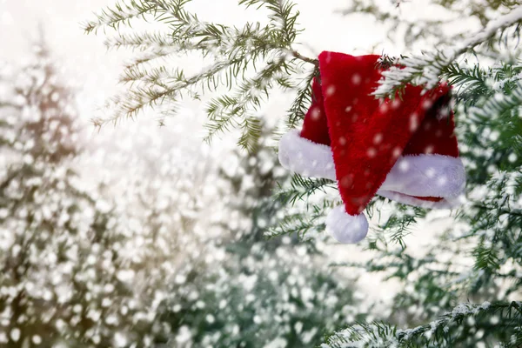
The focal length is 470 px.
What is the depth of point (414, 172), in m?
0.706
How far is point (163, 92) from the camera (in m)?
0.800
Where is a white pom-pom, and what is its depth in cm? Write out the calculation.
Position in the image: (346, 225)
Endpoints: (326, 217), (366, 233)
Span in the image = sqrt((366 - 326)^2 + (233 - 217)^2) = 43 px
True span: about 6.5 cm
Depth = focal length * true span / span in the image = 470 * 6.5 / 43 = 71.0 cm
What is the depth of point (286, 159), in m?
0.792
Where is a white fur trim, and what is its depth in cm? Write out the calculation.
Position in the image: (396, 180)
Endpoints: (279, 152), (464, 187)
Span in the image = sqrt((464 - 279)^2 + (187 - 152)^2) = 188 px
True span: about 28.4 cm
Depth = focal length * true span / span in the image = 470 * 28.4 / 188 = 71.0 cm
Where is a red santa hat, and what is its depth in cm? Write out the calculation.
Position in the image: (375, 143)
Endpoints: (311, 106), (462, 191)
Span in the image = sqrt((462 - 311)^2 + (191 - 106)^2) = 173 px
True span: about 26.2 cm
Depth = focal length * true span / span in the image = 470 * 26.2 / 173 = 71.2 cm
